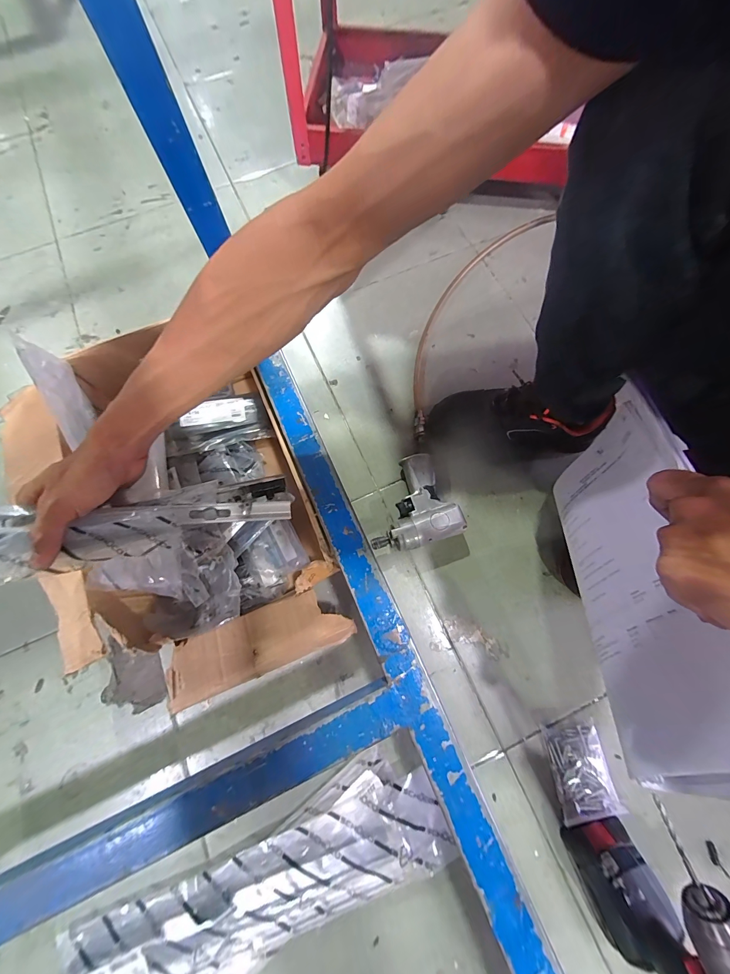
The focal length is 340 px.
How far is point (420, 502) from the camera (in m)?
0.52
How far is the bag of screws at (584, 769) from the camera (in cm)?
44.6
